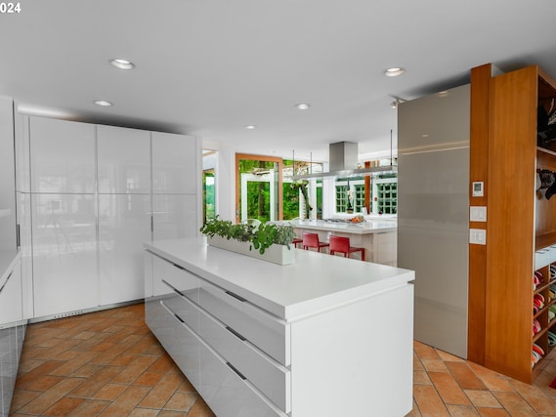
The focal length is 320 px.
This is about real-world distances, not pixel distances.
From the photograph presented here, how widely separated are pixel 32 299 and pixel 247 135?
11.3 feet

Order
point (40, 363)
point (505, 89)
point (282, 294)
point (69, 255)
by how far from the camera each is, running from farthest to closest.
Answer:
point (69, 255) → point (40, 363) → point (505, 89) → point (282, 294)

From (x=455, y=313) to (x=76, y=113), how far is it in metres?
4.57

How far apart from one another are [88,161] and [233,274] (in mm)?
3043

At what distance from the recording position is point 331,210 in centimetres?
830

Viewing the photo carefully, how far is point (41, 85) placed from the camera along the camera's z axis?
2.90 metres

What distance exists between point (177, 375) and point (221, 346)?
3.37 feet

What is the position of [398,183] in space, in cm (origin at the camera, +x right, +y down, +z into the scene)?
(118, -25, 307)

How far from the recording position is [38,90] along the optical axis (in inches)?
119

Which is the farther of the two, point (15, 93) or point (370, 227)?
point (370, 227)

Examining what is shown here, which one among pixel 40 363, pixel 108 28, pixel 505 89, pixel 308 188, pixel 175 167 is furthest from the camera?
pixel 308 188

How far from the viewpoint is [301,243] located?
18.2 feet

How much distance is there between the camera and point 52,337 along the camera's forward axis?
328cm

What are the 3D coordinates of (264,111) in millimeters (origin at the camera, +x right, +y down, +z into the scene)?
(-157, -1147, 3768)

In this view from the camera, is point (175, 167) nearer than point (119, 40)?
No

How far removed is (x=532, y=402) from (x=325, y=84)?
9.28 ft

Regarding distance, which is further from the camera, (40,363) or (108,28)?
(40,363)

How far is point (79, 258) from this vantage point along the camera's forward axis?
3841 millimetres

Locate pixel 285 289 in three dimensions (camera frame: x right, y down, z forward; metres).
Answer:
(0.04, 0.38, 1.48)

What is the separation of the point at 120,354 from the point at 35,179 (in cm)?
217

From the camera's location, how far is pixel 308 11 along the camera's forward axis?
1732 mm

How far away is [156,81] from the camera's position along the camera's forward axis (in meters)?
2.82

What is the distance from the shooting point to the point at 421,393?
219cm
